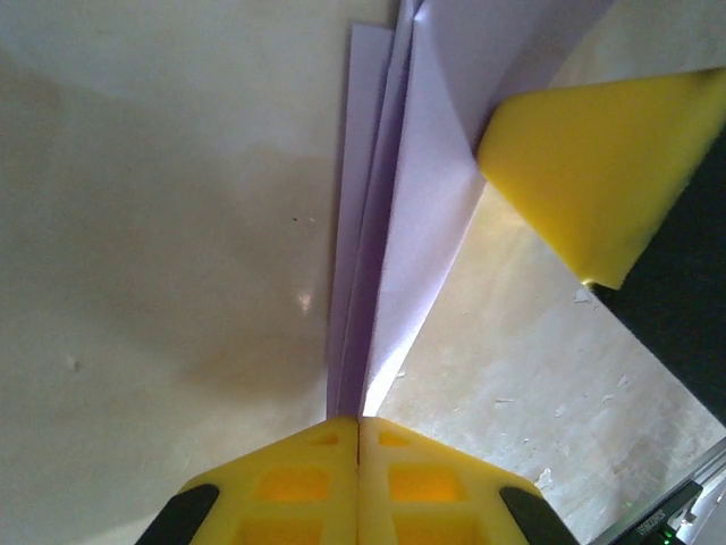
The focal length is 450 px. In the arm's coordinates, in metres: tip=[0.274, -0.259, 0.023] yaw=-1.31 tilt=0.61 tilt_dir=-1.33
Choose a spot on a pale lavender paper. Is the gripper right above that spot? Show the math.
Pale lavender paper: pixel (371, 42)
Going straight down, the gripper lands at: (338, 416)
Error right in the picture: about 0.007 m
Error up in the picture: about 0.075 m
Picture right, in the arm's axes = (cos(yaw), sin(yaw)) = (cos(-1.31), sin(-1.31)) = (0.258, -0.966)
Picture up, in the arm's axes = (-sin(yaw), cos(yaw)) = (0.966, 0.258)
Move = error right * picture right + error up * picture up = 0.007 * (0.258, -0.966) + 0.075 * (0.966, 0.258) = (0.074, 0.013) m
Target = tip + move = (0.274, -0.259) + (0.074, 0.013) = (0.348, -0.246) m
Length of the move = sqrt(0.074^2 + 0.013^2) = 0.075 m
Lined up (within 0.02 m)? 0.075 >= 0.02, so no
